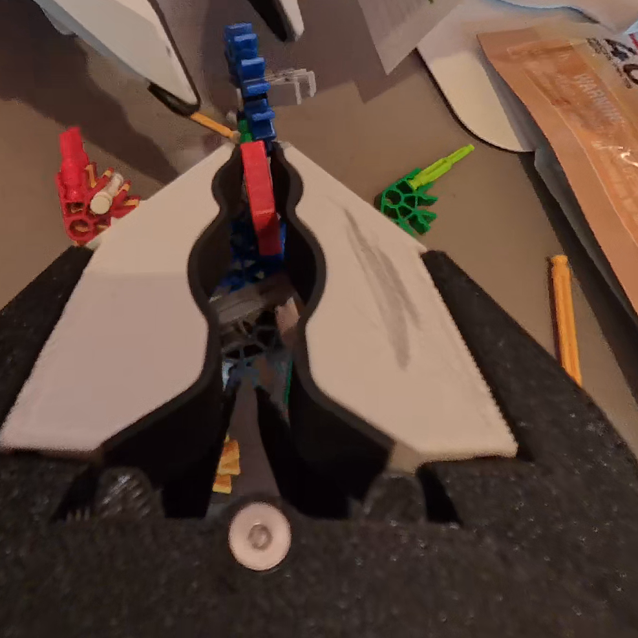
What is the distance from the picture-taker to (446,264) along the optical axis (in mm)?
96

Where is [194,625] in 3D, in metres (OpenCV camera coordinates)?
(-0.011, 0.025, 0.052)

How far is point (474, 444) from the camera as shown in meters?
0.072

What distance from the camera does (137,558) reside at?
5.5 centimetres

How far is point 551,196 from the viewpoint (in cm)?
22.8

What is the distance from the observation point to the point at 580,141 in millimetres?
214

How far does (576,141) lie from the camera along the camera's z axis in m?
0.214

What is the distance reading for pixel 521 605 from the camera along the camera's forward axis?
0.056 meters

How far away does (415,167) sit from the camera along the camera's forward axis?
0.724ft

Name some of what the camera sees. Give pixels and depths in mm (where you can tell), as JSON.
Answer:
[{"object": "green connector", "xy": [408, 194], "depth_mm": 212}, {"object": "long yellow rod", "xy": [563, 315], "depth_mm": 209}, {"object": "short yellow rod", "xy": [211, 123]}, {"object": "blue gear", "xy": [247, 77], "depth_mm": 124}]

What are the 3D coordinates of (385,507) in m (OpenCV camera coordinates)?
(0.006, 0.019, 0.064)
